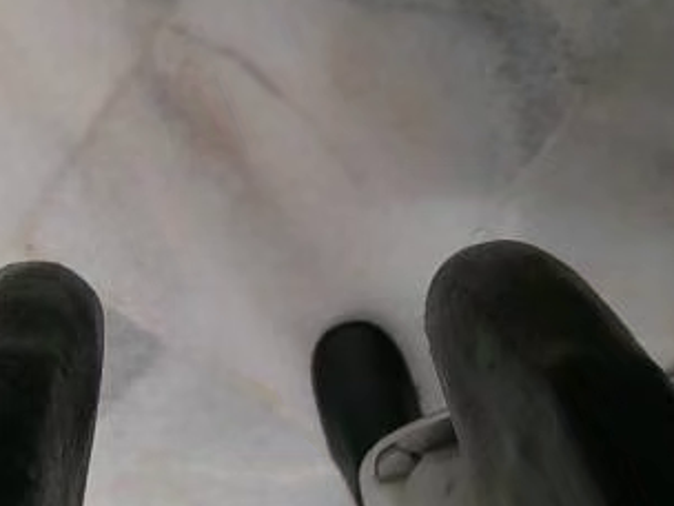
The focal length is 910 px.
Operator: Distance, the spot at pixel (659,185) to the spot at pixel (331,83), in centimeters? Round it. Leave out the unit.
Robot: 24
Operator: Distance, the spot at pixel (528,109) to the spot at pixel (220,231), in centimeters? Round it. Leave out the unit.
Robot: 23
Operator: Distance, the spot at pixel (143,338) to the spot at pixel (218,405), in centimeters? Round it. Leave out the unit.
Robot: 7
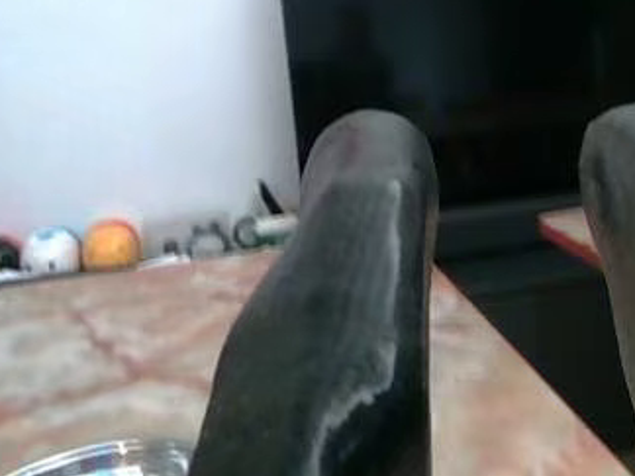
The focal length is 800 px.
Operator: Distance, the spot at pixel (155,279) to the spot at pixel (147,447), in centimeters? Round it. Leave out the unit.
Robot: 50
Operator: Distance, the spot at pixel (12,257) to the spot at pixel (596,208), in centimeters? Round it. Leave out the unit.
Robot: 153
Operator: Distance, the spot at pixel (0,420) to the spot at pixel (600,159), in centimeters? Round it. Leave out the unit.
Robot: 62
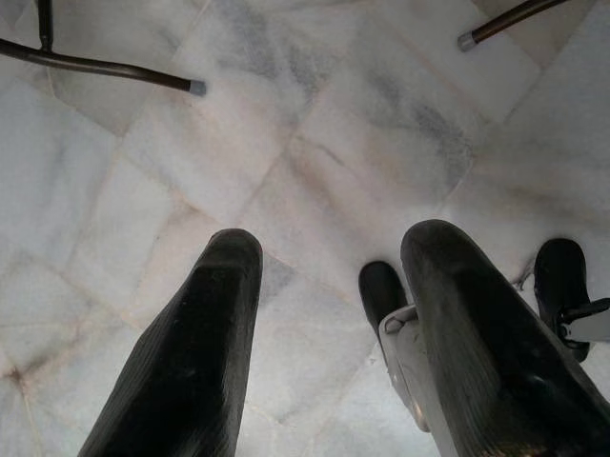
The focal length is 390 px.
Operator: Distance, the spot at pixel (343,378) to the spot at pixel (80,329), in centimeters? Round it. Leave out the unit.
Robot: 50
Operator: Distance, the spot at pixel (239,91) to the spot at pixel (578,278), in centimeters? Round it. Leave out the unit.
Robot: 63
Operator: Distance, the spot at pixel (213,90) to the spot at pixel (239,135), in centimeters? Round it. Leave out the unit.
Robot: 10
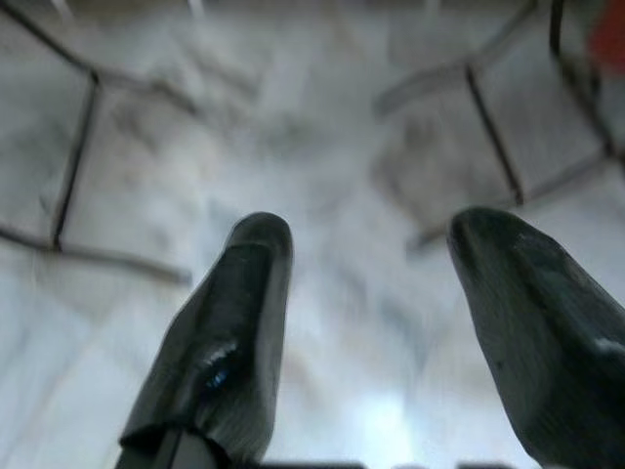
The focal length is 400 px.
Operator: Distance, the spot at pixel (109,196) to the spot at pixel (425,316), in centimeters? Round it. Leave out the unit.
Robot: 69
Operator: Distance, the spot at pixel (301,441) to the spot at pixel (405,299), in centimeters? Round it. Leave out the unit.
Robot: 32
Operator: Distance, the spot at pixel (361,453) to the spot at pixel (253,253), in centimeters? Round it. Leave out the unit.
Robot: 69
